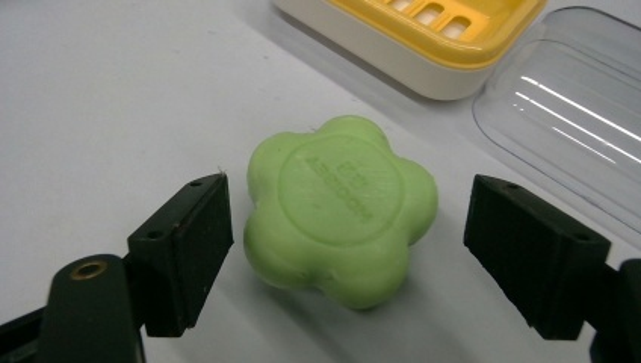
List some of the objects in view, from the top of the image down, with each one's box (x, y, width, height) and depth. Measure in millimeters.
- yellow and white soap dish: [274, 0, 272, 100]; 135 mm
- clear plastic lid: [473, 8, 168, 225]; 169 mm
- green flower-shaped soap: [245, 116, 192, 193]; 96 mm

